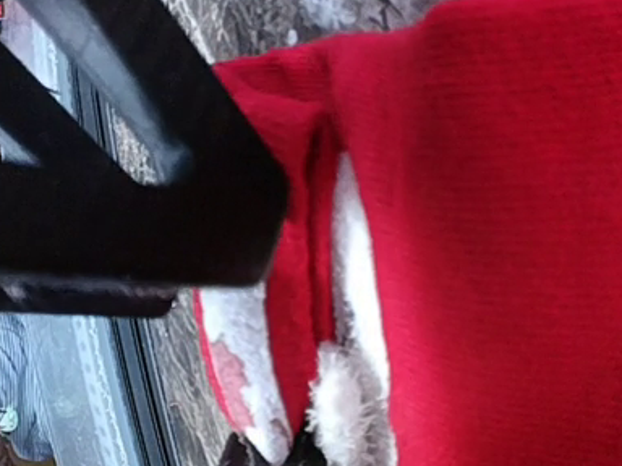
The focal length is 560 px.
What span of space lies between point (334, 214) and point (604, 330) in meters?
0.039

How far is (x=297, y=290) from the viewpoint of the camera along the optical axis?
0.074 metres

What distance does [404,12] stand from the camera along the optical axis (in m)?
0.064

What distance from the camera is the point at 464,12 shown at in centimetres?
4.5

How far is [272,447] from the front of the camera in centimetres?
7.0

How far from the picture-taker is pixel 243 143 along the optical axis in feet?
0.209

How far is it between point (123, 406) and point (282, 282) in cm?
17.0

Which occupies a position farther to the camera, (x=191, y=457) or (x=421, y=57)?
(x=191, y=457)

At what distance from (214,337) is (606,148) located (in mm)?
54

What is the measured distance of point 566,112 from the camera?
0.131ft

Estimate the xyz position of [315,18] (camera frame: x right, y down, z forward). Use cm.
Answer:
(0.1, -3.2, 7.9)

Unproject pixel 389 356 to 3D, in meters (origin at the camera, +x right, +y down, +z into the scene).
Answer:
(0.010, 0.015, 0.068)

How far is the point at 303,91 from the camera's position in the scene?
0.244ft

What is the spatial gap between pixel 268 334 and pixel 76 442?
34.5 cm

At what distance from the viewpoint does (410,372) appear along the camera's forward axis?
0.200ft

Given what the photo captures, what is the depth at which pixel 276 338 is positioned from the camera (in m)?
0.073

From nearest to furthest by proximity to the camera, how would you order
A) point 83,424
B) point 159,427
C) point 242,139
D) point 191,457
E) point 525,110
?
point 525,110
point 242,139
point 191,457
point 159,427
point 83,424

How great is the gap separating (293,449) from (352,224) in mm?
31

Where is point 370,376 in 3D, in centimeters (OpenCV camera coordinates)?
(0.8, 1.9, 7.2)

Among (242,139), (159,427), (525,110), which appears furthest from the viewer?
(159,427)

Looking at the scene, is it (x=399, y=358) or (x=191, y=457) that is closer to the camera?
(x=399, y=358)

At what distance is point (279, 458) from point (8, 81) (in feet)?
0.227

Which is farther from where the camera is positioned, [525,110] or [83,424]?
[83,424]
